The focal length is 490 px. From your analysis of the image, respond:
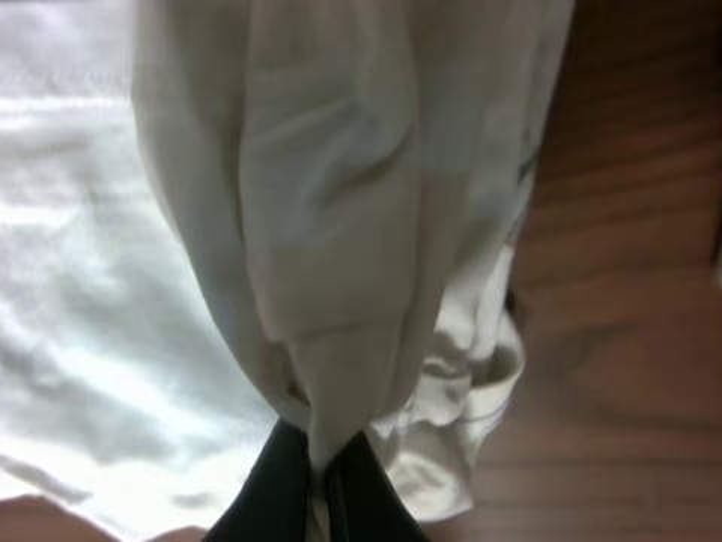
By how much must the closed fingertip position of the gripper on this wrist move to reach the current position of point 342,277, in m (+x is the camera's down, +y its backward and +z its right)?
(-0.033, 0.002, 0.005)

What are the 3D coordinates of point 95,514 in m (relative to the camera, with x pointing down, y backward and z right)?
(0.079, -0.152, -0.087)

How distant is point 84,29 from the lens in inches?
3.92

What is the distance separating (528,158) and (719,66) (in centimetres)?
4.3

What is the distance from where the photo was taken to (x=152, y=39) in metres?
0.094

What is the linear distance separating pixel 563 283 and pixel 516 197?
34 millimetres

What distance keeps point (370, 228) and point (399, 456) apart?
7.1 cm

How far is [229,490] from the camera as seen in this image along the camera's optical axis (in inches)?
5.62

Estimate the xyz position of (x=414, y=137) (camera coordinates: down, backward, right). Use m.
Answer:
(-0.026, -0.097, 0.010)

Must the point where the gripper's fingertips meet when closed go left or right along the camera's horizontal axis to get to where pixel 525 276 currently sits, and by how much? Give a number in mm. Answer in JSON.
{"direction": "right", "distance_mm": 52}

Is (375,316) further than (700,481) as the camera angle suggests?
No

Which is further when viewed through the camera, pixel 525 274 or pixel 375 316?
pixel 525 274

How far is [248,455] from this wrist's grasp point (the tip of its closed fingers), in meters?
0.053

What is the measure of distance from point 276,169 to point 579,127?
7.3 cm

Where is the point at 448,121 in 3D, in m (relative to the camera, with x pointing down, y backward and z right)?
(-0.032, -0.106, 0.019)

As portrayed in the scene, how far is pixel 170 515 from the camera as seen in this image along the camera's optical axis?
5.95 inches

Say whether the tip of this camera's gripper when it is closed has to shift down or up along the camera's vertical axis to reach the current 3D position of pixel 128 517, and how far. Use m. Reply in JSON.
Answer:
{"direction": "down", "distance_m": 0.046}

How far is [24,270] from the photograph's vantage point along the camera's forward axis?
11.8cm

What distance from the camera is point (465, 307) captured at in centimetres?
12.6

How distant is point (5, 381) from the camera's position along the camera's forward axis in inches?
5.04

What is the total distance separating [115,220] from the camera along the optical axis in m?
0.114

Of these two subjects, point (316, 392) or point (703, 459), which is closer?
point (316, 392)

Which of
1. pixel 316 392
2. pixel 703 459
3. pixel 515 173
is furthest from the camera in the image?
pixel 703 459

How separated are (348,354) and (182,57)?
6.6 centimetres

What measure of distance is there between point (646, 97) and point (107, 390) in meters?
0.154

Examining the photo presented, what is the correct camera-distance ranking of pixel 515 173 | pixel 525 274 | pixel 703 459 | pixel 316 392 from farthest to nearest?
1. pixel 703 459
2. pixel 525 274
3. pixel 515 173
4. pixel 316 392

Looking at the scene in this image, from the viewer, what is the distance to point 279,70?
9.1 centimetres
